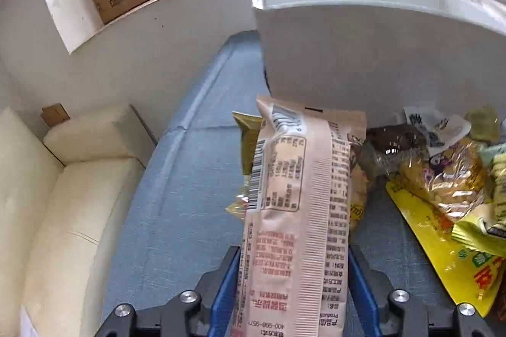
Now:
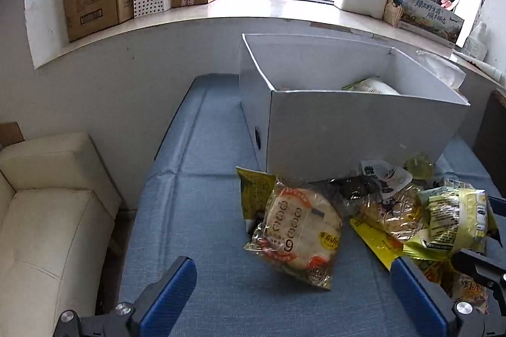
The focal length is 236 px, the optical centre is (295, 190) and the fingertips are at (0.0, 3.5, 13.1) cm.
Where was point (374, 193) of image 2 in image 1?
[418, 147]
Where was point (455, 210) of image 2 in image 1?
out of view
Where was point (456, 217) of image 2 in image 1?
out of view
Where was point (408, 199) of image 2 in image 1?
[466, 160]
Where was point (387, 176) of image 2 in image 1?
[438, 127]
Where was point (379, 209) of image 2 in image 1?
[425, 169]
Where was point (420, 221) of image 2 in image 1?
[480, 192]
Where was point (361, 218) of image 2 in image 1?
[401, 181]
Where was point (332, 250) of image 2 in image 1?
[350, 221]
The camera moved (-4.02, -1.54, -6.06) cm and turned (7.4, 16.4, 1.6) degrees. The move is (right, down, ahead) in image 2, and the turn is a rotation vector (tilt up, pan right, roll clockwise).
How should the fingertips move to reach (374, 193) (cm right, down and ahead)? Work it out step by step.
In image 1: (418, 147)
Lens distortion: too large to triangulate
Estimated depth ~ 23.9 cm
Right of the camera ~ 8.3 cm
Down from the camera ~ 0.3 cm
Offset = (right, down, depth) - fingertips = (8.3, 0.3, 23.9) - (0.0, 3.5, 13.1) = (8.3, -3.2, 10.8) cm
Between the fingers? no
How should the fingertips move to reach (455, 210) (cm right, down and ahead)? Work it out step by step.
In image 1: out of view, so can't triangulate
Estimated depth ~ 17.1 cm
Right of the camera ~ 14.0 cm
Down from the camera ~ 1.8 cm
Offset = (right, down, depth) - fingertips = (14.0, 1.8, 17.1) - (0.0, 3.5, 13.1) = (14.0, -1.7, 4.0) cm
Between the fingers? no
